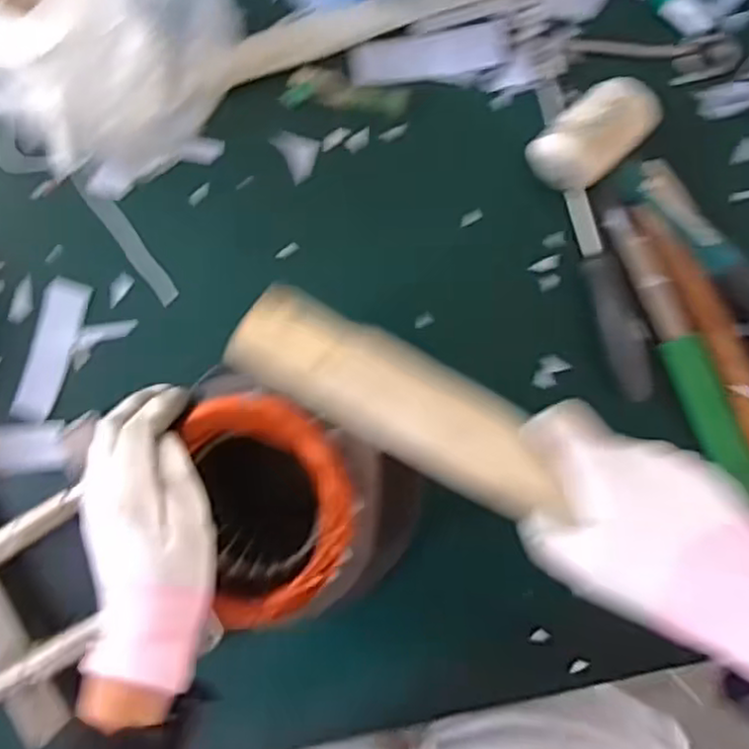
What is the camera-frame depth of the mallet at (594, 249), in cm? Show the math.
Opposite edges: (637, 80), (624, 397)
Actual size parallel to the image plane ≈ 22.5 cm
Size in the image = √((637 − 624)² + (397 − 80)²) = 317 px
Focal length ≈ 690 px
Depth = focal length × actual size / size in the image = 690 × 22.5 / 317 = 49.0 cm
